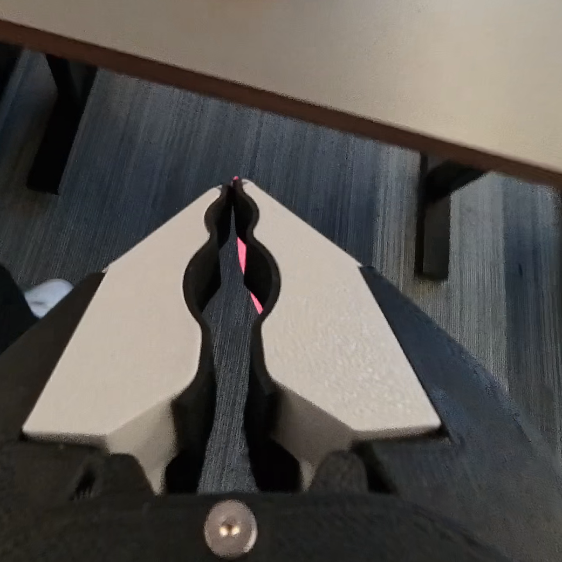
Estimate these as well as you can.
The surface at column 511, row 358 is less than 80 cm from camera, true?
No.

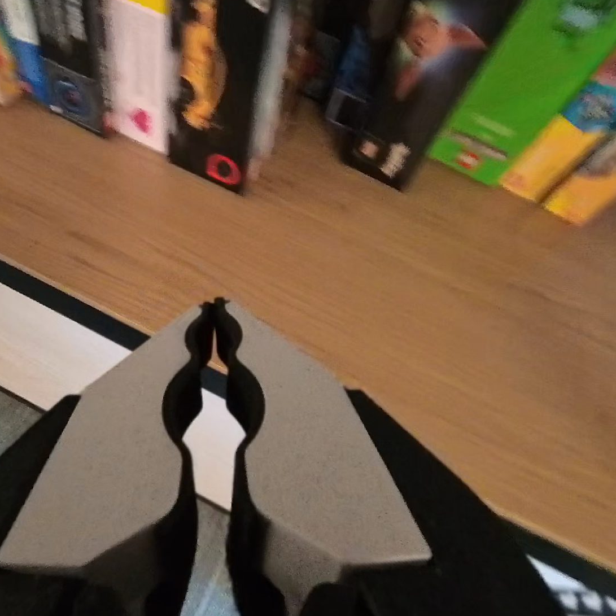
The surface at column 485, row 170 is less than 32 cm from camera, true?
No.

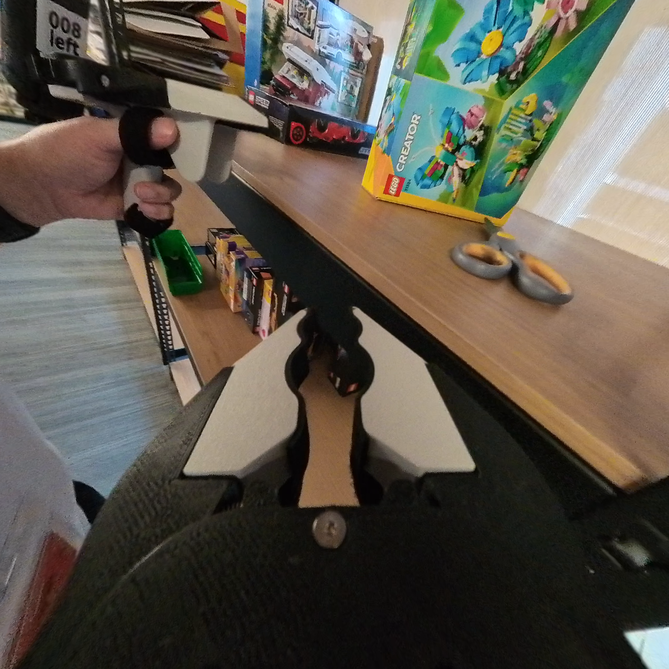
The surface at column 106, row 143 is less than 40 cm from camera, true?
Yes.

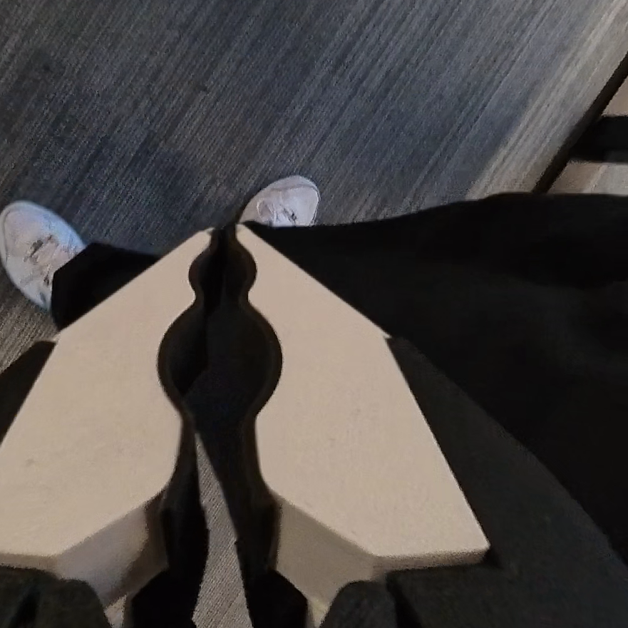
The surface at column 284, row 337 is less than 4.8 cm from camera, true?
No.

